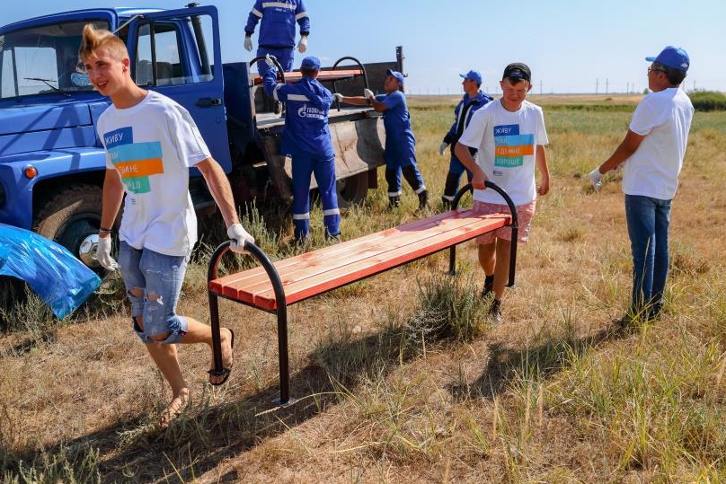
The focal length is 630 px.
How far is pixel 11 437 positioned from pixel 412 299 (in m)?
2.81

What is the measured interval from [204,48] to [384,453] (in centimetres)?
411

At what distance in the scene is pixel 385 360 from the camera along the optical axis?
3804mm

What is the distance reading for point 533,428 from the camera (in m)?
3.05

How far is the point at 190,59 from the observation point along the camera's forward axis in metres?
5.51

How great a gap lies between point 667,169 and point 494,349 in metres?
1.55

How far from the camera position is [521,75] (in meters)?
4.05

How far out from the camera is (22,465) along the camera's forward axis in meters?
2.83

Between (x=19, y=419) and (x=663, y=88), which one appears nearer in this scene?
(x=19, y=419)

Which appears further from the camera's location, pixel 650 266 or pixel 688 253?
pixel 688 253

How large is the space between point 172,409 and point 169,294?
0.62 metres

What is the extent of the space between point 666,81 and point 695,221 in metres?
4.56

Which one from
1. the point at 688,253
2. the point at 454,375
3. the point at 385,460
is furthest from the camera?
the point at 688,253

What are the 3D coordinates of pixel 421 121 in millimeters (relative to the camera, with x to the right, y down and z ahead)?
(2819, -5765, 30135)

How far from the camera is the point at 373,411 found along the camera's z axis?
10.5ft

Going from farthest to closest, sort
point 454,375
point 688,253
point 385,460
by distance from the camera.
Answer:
point 688,253, point 454,375, point 385,460

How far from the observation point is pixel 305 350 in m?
4.05

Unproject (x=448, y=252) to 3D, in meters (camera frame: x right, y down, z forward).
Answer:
(0.84, 0.10, 6.17)

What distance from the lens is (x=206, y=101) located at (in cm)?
565

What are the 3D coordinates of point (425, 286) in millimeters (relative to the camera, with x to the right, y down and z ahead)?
(476, 342, 4807)

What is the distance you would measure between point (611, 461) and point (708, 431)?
472mm

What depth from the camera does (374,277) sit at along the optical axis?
215 inches

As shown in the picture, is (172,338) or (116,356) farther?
(116,356)
